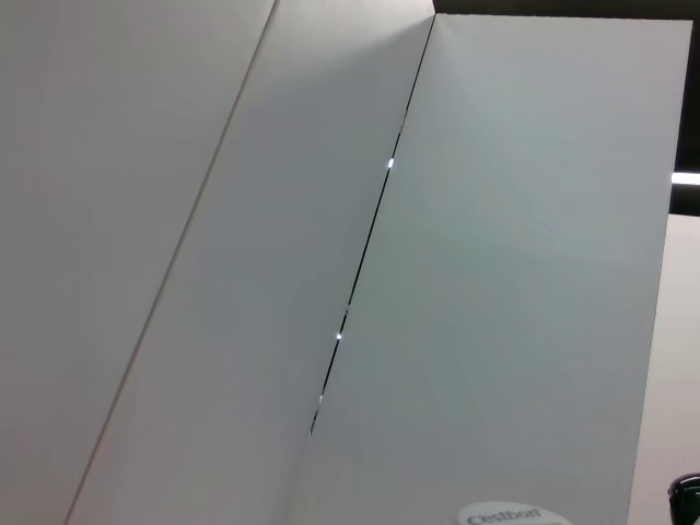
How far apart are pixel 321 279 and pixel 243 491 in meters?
0.271

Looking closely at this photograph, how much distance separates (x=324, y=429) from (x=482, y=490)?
21.7cm

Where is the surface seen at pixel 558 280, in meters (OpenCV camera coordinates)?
(0.282, 0.020, 0.876)

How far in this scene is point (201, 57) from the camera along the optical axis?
0.579m

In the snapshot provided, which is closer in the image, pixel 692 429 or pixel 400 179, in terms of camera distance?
pixel 400 179

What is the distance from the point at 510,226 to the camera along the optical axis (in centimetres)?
92.2

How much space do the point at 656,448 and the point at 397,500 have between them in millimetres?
1987

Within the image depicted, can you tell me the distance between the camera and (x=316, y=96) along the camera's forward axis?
0.779 metres

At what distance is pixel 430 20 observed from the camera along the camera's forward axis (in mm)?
1081

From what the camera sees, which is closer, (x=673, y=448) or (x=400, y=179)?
(x=400, y=179)

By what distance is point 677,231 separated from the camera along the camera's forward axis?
2.771 metres

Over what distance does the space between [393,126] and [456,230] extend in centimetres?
19.4

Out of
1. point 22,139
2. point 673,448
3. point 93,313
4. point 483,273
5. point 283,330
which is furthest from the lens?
point 673,448

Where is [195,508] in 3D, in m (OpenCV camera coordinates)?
(-0.148, 0.244, 0.674)

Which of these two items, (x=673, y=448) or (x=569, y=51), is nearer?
(x=569, y=51)

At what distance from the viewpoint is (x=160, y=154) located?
547 mm

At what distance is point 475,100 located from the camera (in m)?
1.014

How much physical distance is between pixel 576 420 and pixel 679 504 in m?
1.388

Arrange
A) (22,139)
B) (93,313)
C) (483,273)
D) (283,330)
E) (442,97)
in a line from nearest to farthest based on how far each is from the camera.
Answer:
(22,139) → (93,313) → (283,330) → (483,273) → (442,97)

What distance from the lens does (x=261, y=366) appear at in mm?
752

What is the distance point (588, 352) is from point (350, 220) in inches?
13.81

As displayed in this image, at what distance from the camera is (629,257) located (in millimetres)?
861

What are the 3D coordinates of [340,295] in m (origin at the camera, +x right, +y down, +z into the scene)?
(-0.003, 0.043, 0.921)
